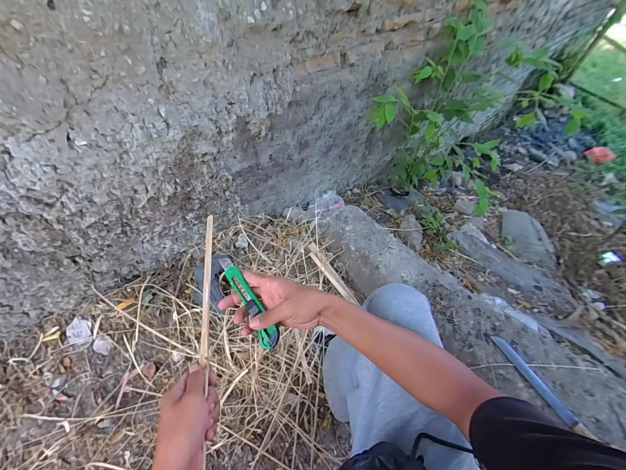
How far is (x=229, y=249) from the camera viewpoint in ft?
3.03

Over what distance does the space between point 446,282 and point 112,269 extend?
994 mm

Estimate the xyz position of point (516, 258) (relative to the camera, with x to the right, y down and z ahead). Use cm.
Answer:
(97.1, 11.3, 131.8)

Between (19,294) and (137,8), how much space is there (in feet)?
2.20

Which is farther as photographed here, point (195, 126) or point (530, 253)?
point (530, 253)

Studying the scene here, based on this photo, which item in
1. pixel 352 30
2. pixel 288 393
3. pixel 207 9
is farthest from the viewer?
pixel 352 30

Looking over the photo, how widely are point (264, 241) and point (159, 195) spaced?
14.65 inches

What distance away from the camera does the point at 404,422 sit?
0.43 m

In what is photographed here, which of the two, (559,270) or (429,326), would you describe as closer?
(429,326)

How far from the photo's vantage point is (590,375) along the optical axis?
29.76 inches

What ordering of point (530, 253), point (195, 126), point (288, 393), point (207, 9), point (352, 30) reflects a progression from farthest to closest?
point (530, 253)
point (352, 30)
point (288, 393)
point (195, 126)
point (207, 9)

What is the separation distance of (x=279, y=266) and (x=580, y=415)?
0.89 m

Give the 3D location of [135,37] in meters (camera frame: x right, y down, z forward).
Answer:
(-0.319, -0.356, 0.497)

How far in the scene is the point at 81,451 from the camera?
0.64 meters

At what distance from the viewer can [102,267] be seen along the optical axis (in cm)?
73.6

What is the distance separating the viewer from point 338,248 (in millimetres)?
976

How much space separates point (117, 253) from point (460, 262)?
1276 mm

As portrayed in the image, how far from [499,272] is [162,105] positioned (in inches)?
53.18

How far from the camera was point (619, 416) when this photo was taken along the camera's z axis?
27.46 inches

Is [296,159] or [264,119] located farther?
[296,159]

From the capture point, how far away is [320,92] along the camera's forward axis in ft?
2.90

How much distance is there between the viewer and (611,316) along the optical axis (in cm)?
116.6

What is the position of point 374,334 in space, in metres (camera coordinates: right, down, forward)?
(0.088, 0.143, 0.398)
